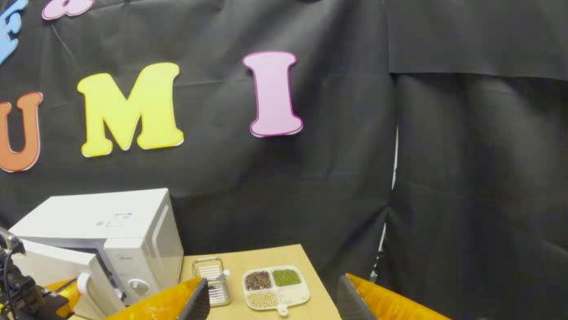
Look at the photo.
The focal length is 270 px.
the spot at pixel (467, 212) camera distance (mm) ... 606
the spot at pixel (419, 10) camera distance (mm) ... 599
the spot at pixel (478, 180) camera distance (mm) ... 568
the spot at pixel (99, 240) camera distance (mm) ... 382
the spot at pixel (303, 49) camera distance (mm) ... 739
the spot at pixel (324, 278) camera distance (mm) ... 988
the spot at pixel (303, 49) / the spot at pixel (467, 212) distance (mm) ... 736
